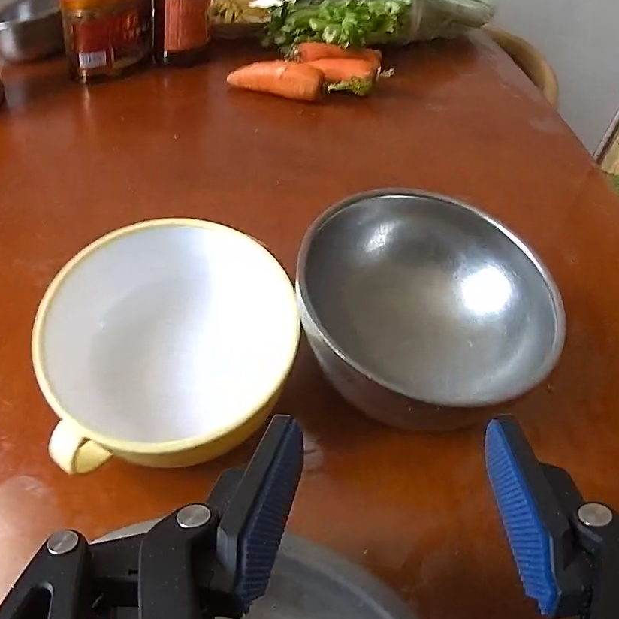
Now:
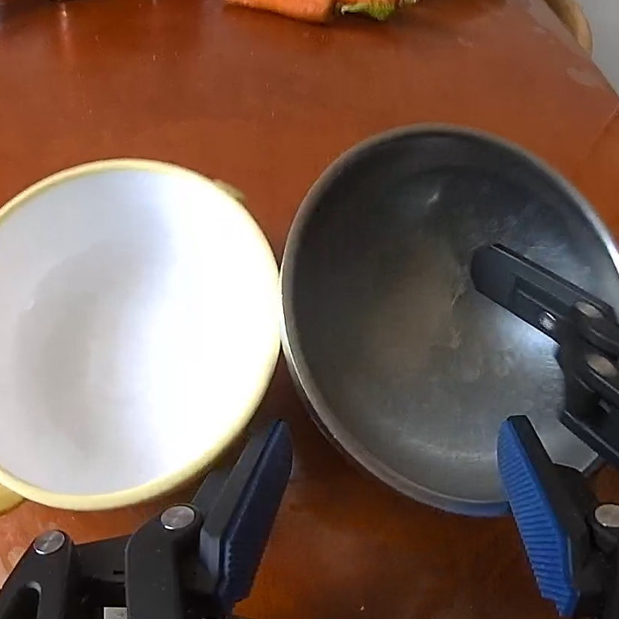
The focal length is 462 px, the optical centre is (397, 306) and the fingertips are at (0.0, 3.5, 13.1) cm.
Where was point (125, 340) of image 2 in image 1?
[176, 353]
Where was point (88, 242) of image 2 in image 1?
[144, 280]
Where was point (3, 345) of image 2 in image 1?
[81, 353]
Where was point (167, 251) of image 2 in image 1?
[206, 286]
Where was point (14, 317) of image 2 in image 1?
[89, 335]
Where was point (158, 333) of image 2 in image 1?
[202, 346]
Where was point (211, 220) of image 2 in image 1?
[242, 259]
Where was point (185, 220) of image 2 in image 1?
[219, 262]
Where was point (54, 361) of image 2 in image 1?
[120, 368]
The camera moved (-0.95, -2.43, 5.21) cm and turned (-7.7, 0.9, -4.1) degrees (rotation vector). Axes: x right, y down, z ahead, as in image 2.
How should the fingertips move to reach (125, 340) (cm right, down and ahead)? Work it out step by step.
Same point in image 1: (176, 353)
Lens distortion: large, but it mostly cancels out here
Without the rotation = (176, 353) rotated by (7.7, -0.9, 4.1) degrees = (167, 275)
Shift in y = 275 − 340 = -65 px
Pixels from centre = 275 − 306 = -31 px
Depth = (focal length × move down − pixels from centre × move ahead) ÷ shift = (462 × (-2.43) − (-31) × 5.21) ÷ (-65) = (-1122.66 − (-161.51)) ÷ (-65) = -961.15 ÷ (-65) = 14.8 cm
Right of the camera ≈ -10.0 cm
Down from the camera ≈ 1.2 cm
Offset = (right, down, depth) − fingertips = (-10.0, 1.2, 14.8) − (0.0, 3.5, 13.1) = (-10.0, -2.3, 1.7) cm
Between the fingers? no
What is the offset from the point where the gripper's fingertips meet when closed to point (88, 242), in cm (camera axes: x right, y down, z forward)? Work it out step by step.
Same point in image 1: (144, 280)
Lens distortion: too large to triangulate
Estimated depth ≈ 13.7 cm
Right of the camera ≈ -11.0 cm
Down from the camera ≈ -2.3 cm
Offset = (right, down, depth) − fingertips = (-11.0, -2.3, 13.7) − (0.0, 3.5, 13.1) = (-11.0, -5.8, 0.6) cm
Between the fingers? no
